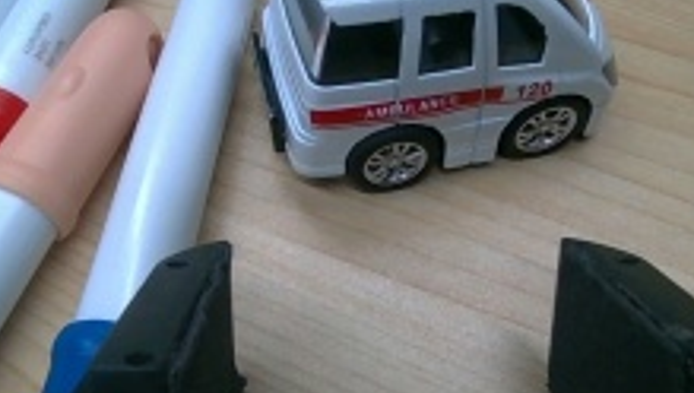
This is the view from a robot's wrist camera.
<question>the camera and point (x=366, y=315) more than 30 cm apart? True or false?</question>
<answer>false</answer>
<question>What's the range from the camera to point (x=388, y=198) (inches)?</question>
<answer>5.0 in or so.</answer>
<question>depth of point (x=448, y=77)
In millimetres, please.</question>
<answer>Looks like 111 mm.</answer>
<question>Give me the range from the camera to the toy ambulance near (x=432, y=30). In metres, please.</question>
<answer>Estimated at 0.107 m.</answer>
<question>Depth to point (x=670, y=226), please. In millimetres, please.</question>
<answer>Close to 124 mm.</answer>
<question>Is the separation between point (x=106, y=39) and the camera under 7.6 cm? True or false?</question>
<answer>false</answer>
